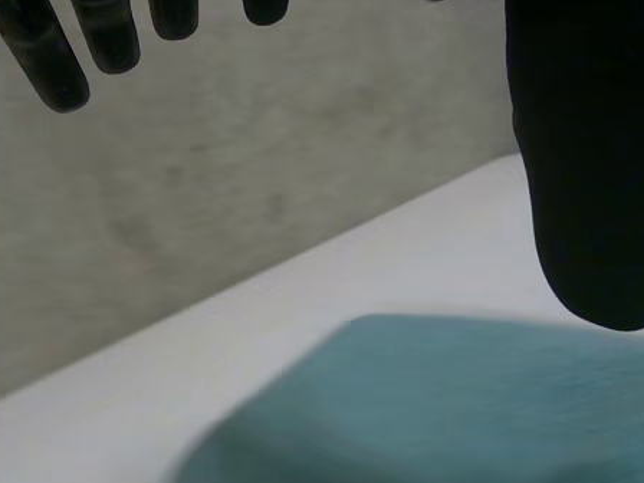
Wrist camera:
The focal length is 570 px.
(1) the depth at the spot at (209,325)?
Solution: 23.4 inches.
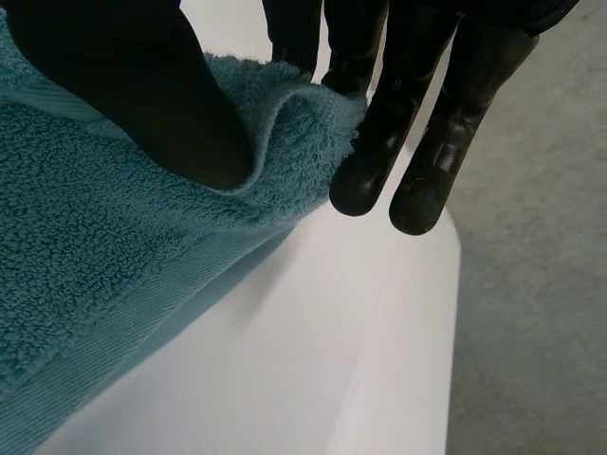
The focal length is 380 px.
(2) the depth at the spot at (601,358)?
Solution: 24.1 inches.
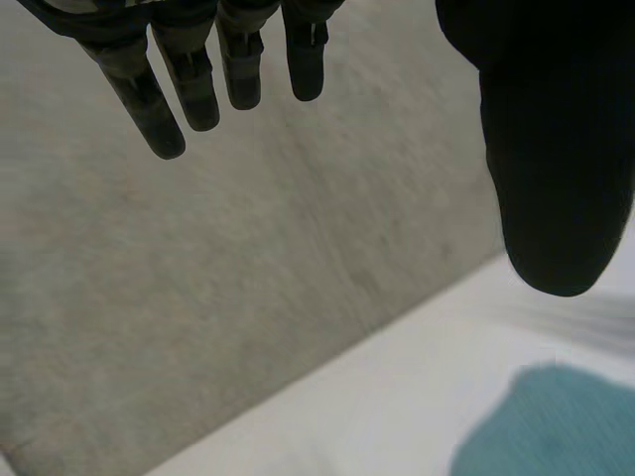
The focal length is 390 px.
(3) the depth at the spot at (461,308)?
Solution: 27.1 inches.
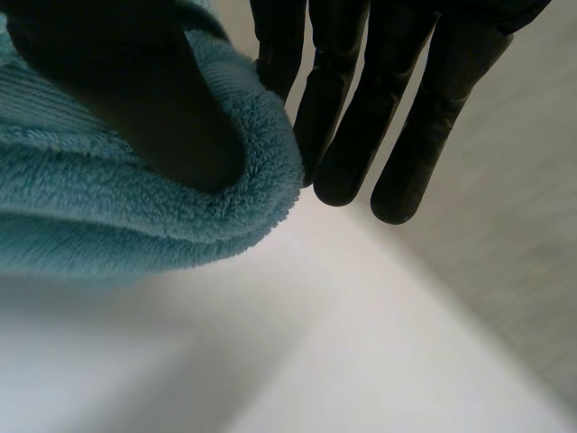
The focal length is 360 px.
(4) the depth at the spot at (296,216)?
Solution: 22.2 inches.
